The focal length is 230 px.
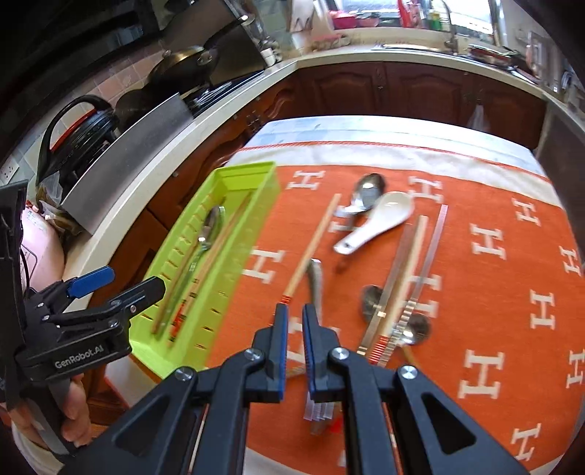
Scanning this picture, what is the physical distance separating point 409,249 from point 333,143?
251 millimetres

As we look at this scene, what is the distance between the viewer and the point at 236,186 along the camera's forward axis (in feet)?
1.15

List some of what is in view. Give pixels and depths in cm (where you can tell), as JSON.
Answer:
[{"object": "lime green utensil tray", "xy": [252, 234], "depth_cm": 27.0}, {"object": "white ceramic spoon", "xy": [380, 223], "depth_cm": 23.3}, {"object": "black kettle", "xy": [80, 135]}, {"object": "wooden chopstick", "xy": [313, 249], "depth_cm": 24.7}, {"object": "steel panel", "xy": [128, 161], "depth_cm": 31.8}, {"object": "metal spoon", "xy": [208, 234], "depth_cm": 29.2}]

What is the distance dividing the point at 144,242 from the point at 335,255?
1.154ft

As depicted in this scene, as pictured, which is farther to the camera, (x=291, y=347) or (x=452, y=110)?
(x=452, y=110)

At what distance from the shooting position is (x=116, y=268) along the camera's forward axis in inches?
12.17

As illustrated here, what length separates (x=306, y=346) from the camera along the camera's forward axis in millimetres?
87

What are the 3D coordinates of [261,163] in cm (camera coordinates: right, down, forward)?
(-4.6, -12.6, 30.2)

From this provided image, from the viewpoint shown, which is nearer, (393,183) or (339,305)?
(339,305)

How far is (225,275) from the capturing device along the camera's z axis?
22.5cm

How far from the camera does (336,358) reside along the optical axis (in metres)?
0.08

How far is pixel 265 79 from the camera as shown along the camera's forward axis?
0.54 m

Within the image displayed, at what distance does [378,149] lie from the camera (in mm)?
322

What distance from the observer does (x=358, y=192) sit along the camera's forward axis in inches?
10.67

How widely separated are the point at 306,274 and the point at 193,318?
0.12 meters

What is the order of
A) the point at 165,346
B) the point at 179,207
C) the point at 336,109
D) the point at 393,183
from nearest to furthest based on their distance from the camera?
1. the point at 165,346
2. the point at 393,183
3. the point at 179,207
4. the point at 336,109

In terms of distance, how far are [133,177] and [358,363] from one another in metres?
0.47

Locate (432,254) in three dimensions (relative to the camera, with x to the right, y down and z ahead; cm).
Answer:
(14.6, 0.2, 20.3)
